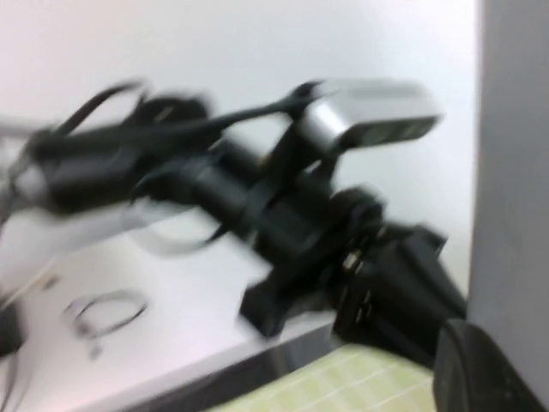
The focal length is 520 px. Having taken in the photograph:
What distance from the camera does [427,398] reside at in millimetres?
709

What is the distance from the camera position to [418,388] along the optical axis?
0.728 m

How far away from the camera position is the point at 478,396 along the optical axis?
8.1 cm

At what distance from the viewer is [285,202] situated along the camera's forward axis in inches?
14.15

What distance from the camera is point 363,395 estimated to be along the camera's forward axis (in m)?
0.736

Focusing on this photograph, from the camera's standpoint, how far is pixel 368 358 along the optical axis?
0.800 meters

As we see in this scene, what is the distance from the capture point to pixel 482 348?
9.7cm
